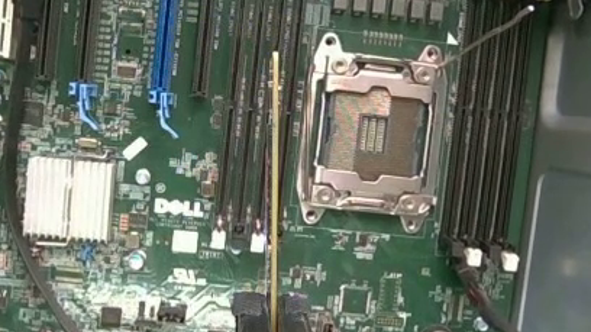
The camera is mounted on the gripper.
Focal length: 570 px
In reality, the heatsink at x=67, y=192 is two inches wide.
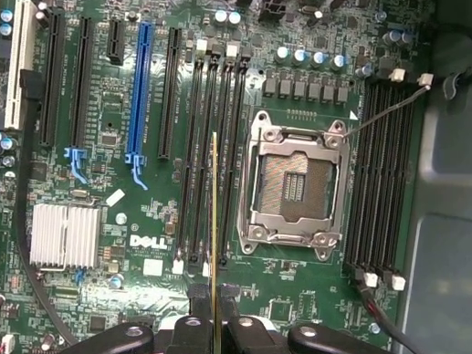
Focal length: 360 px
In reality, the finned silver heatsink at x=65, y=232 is two inches wide.
